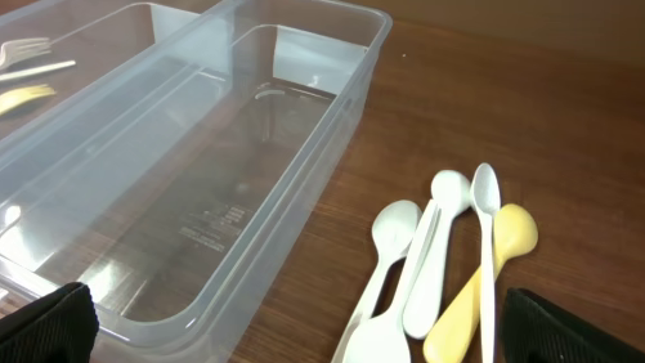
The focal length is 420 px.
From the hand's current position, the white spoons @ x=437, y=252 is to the right.
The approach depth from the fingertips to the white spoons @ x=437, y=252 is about 15.5 centimetres.
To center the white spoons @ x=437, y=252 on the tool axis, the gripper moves 9.2 centimetres right and 10.5 centimetres down.
